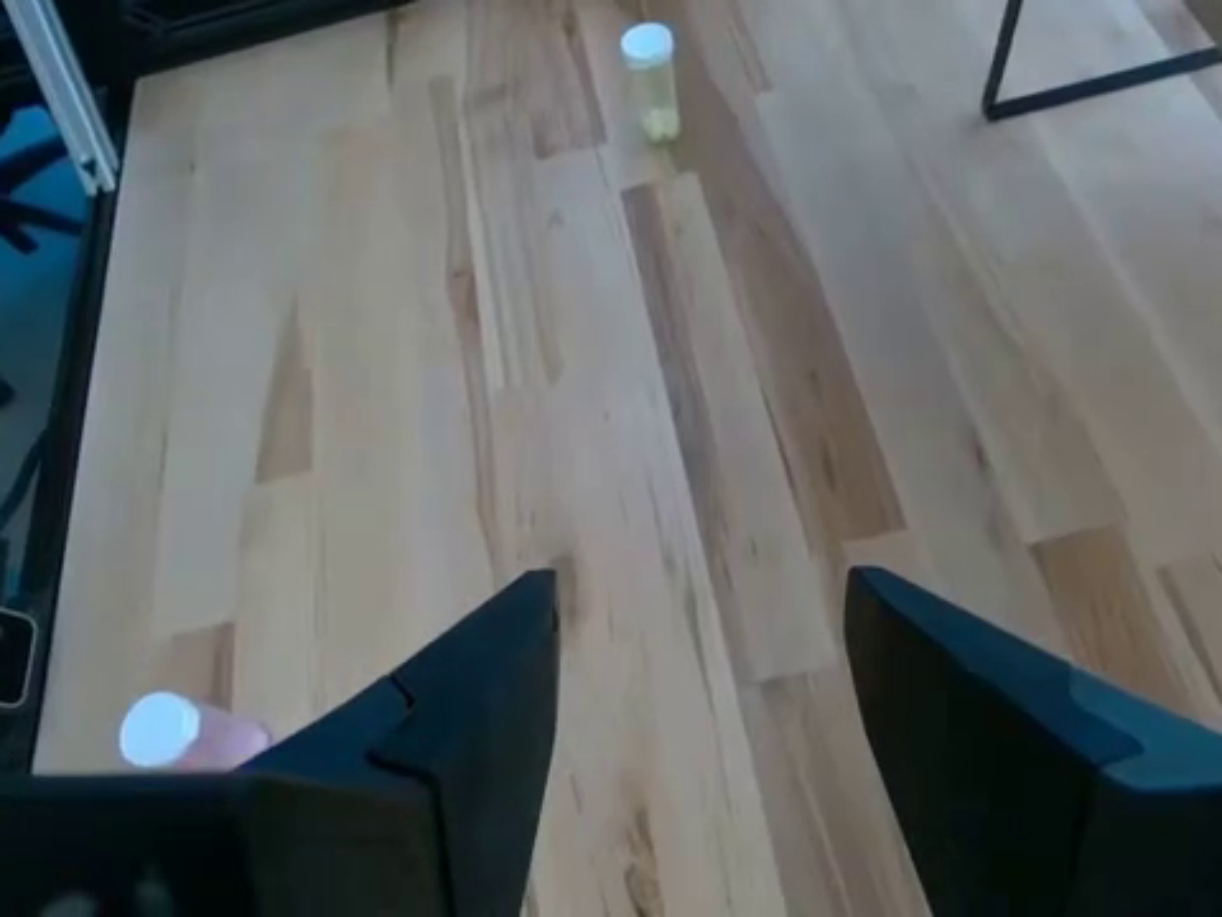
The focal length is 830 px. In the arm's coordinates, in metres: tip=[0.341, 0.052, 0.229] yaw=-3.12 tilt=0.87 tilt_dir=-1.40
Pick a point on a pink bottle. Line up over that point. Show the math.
Pink bottle: pixel (182, 734)
Where the gripper would land: (776, 805)
Error right in the picture ≈ -0.211 m
Error up in the picture ≈ 0.020 m
Picture right, in the arm's axes = (cos(yaw), sin(yaw)) = (cos(-3.12), sin(-3.12)) = (-1.000, -0.022)
Picture up, in the arm's axes = (-sin(yaw), cos(yaw)) = (0.022, -1.000)
Move = error right × picture right + error up × picture up = -0.211 × (-1.000, -0.022) + 0.020 × (0.022, -1.000) = (0.211, -0.015) m
Goal = tip + move = (0.341, 0.052) + (0.211, -0.015) = (0.552, 0.037) m
Length of the move = √(0.211² + (-0.015)²) = 0.212 m
Lined up to begin with (within 0.02 m)? 0.212 ≥ 0.02, so no
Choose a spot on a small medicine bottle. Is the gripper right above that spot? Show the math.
Small medicine bottle: pixel (647, 42)
Where the gripper would land: (776, 805)
Error right in the picture ≈ -0.035 m
Error up in the picture ≈ 0.359 m
Picture right, in the arm's axes = (cos(yaw), sin(yaw)) = (cos(-3.12), sin(-3.12)) = (-1.000, -0.022)
Picture up, in the arm's axes = (-sin(yaw), cos(yaw)) = (0.022, -1.000)
Move = error right × picture right + error up × picture up = -0.035 × (-1.000, -0.022) + 0.359 × (0.022, -1.000) = (0.043, -0.358) m
Goal = tip + move = (0.341, 0.052) + (0.043, -0.358) = (0.384, -0.306) m
Length of the move = √(0.043² + (-0.358)²) = 0.361 m
Lined up (within 0.02 m)? 0.361 ≥ 0.02, so no
